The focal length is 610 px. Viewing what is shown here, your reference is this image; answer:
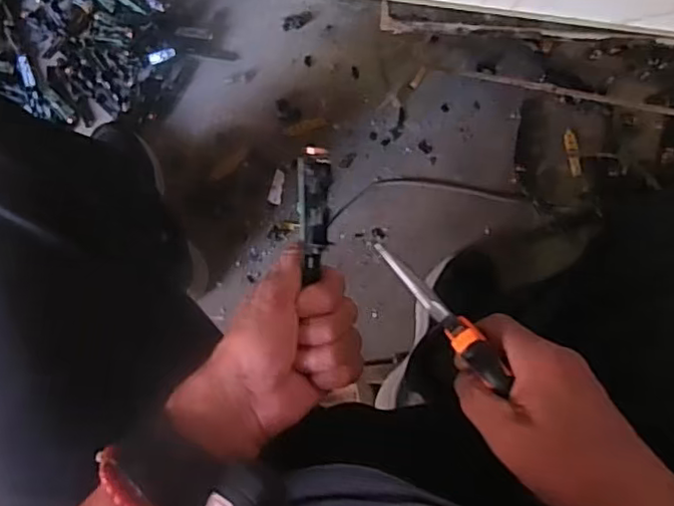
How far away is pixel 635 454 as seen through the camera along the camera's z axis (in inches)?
13.31

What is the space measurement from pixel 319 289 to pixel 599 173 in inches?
23.11

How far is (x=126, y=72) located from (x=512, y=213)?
0.55 metres

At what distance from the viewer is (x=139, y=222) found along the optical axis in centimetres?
67.9

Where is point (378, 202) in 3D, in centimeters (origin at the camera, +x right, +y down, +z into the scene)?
(5.2, -7.4, 82.6)

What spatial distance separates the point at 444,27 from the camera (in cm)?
41.1

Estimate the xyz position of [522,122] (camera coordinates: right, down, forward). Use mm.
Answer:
(247, -182, 838)

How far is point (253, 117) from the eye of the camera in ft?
2.67

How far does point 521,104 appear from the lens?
32.93 inches

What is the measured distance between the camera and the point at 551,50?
2.724 feet

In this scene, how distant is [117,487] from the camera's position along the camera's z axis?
1.081 ft

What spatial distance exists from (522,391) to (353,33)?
0.61 meters

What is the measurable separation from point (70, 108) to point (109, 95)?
0.06 m

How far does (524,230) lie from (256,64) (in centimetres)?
41.8

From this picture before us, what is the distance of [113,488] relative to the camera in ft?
1.08

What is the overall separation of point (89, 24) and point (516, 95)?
0.59 m

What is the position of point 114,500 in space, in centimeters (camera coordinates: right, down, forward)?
(-11.5, 12.3, 32.6)

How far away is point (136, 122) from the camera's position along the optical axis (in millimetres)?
796
